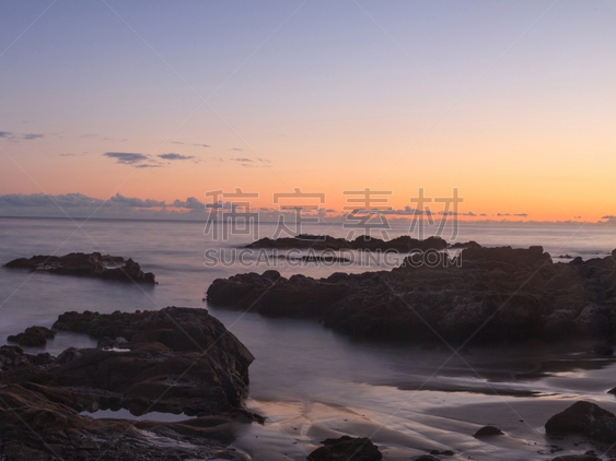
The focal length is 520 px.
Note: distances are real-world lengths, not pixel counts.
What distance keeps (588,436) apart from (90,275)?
3037 centimetres

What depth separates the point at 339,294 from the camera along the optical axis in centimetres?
1973

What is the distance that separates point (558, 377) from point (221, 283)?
15.1m

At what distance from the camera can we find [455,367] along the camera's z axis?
1205 cm

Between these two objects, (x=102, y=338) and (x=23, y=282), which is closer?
(x=102, y=338)

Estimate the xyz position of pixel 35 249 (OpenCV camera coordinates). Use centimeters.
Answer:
(-2836, 201, 5550)

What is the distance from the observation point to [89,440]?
5.80 m

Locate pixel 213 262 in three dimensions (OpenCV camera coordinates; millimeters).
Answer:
(-8379, 2905, 46867)

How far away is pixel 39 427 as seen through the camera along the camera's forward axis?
5720 mm

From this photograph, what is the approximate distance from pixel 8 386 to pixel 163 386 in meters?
2.11

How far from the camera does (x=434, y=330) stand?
603 inches

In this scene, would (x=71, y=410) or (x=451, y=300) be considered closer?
(x=71, y=410)

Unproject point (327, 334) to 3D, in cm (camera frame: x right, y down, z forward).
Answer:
(65, 337, 1667)

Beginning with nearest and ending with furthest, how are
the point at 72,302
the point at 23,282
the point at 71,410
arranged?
1. the point at 71,410
2. the point at 72,302
3. the point at 23,282

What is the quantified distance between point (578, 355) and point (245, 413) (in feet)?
28.3

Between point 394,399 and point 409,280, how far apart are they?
9.42 metres

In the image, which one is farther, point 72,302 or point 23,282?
point 23,282

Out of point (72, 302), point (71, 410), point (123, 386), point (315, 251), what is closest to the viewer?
point (71, 410)

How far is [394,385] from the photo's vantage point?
10.9m

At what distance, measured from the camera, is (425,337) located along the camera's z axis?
49.8 ft

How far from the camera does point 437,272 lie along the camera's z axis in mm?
20584

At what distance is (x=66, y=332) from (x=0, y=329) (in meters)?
2.87

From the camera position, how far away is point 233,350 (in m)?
11.1
